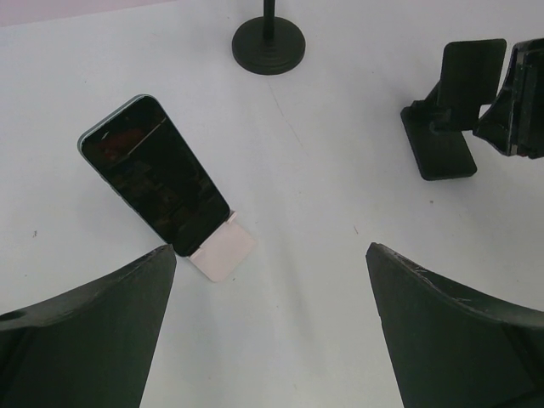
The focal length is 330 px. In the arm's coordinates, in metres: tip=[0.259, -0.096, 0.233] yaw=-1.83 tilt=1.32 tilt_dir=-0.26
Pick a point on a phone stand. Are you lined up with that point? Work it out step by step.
Phone stand: at (223, 252)
Going straight down, the gripper lands at: (272, 312)
Gap right in the image ≈ -0.056 m
Gap up in the image ≈ 0.065 m
Image right, in the arm's axes = (cos(yaw), sin(yaw)) = (cos(-1.83), sin(-1.83)) = (-0.256, -0.967)
Image up, in the arm's axes = (-sin(yaw), cos(yaw)) = (0.967, -0.256)
Move = gap right × image right + gap up × image up = -0.056 × (-0.256, -0.967) + 0.065 × (0.967, -0.256) = (0.077, 0.038) m
Target = tip + move = (0.259, -0.096) + (0.077, 0.038) = (0.336, -0.058) m
Distance to move = √(0.077² + 0.038²) = 0.086 m
Lined up (within 0.02 m)? 0.086 ≥ 0.02, so no
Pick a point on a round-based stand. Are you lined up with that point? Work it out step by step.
Round-based stand: at (269, 47)
Going straight down, the gripper lands at: (272, 312)
Gap right in the image ≈ -0.004 m
Gap up in the image ≈ 0.375 m
Image right, in the arm's axes = (cos(yaw), sin(yaw)) = (cos(-1.83), sin(-1.83)) = (-0.256, -0.967)
Image up, in the arm's axes = (-sin(yaw), cos(yaw)) = (0.967, -0.256)
Move = gap right × image right + gap up × image up = -0.004 × (-0.256, -0.967) + 0.375 × (0.967, -0.256) = (0.364, -0.092) m
Target = tip + move = (0.259, -0.096) + (0.364, -0.092) = (0.623, -0.188) m
Distance to move = √(0.364² + (-0.092)²) = 0.375 m
Lined up (within 0.02 m)? 0.375 ≥ 0.02, so no
